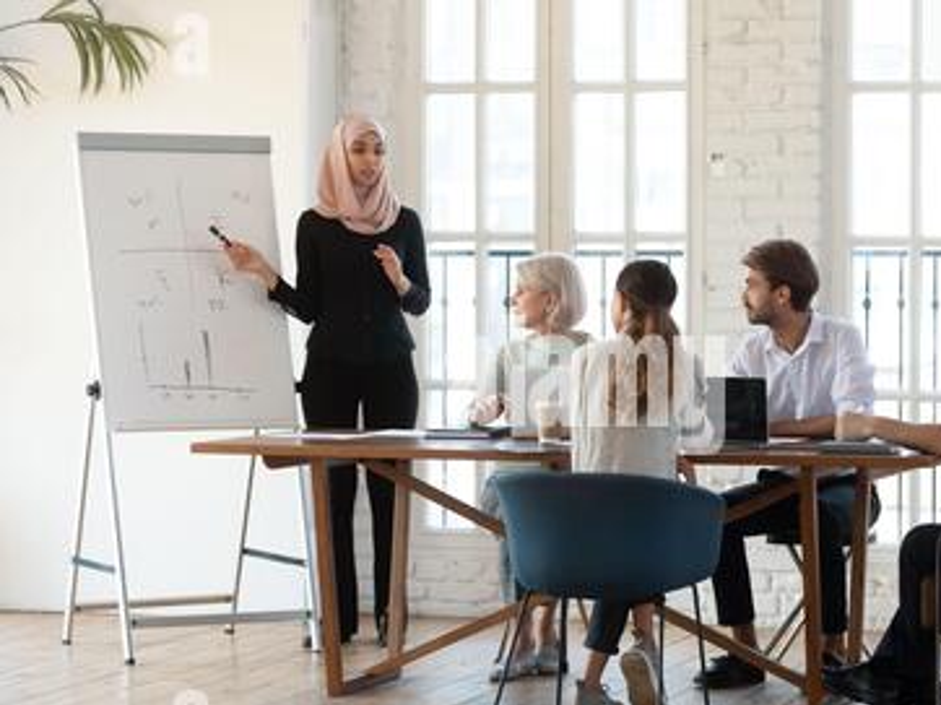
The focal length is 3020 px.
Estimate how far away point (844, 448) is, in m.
7.806
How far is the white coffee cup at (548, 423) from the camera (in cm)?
811.6
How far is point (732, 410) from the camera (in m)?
7.994
